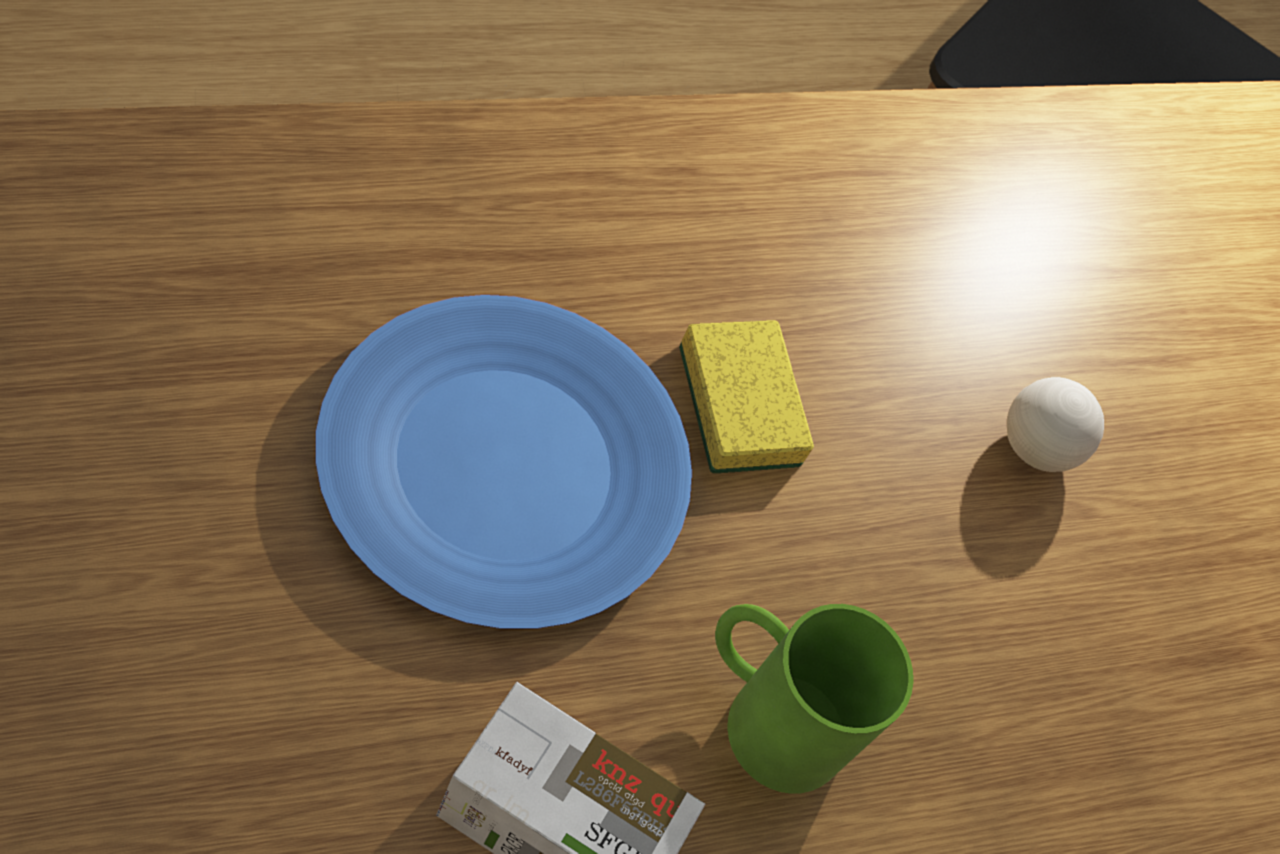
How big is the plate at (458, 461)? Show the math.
Real size ≈ 24.2 cm
Endpoints: (316, 461), (689, 461)
Size in the image = 689 − 316 = 373 px
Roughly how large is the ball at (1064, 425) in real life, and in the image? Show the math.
Real size ≈ 6.4 cm
Endpoints: (1007, 425), (1103, 425)
Size in the image = 1103 − 1007 = 96 px
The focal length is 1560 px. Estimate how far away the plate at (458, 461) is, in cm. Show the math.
Depth = focal length × real size ÷ size in the image = 1560 × 24.2 ÷ 373 = 101.2 cm
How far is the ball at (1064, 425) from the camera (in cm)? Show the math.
Depth = focal length × real size ÷ size in the image = 1560 × 6.4 ÷ 96 = 104.0 cm
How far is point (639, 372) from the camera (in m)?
1.063
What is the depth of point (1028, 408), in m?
1.082
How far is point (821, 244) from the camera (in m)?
1.180
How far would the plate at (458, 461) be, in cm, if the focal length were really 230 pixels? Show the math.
Depth = focal length × real size ÷ size in the image = 230 × 24.2 ÷ 373 = 14.9 cm
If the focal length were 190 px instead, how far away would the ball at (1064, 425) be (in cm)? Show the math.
Depth = focal length × real size ÷ size in the image = 190 × 6.4 ÷ 96 = 12.7 cm
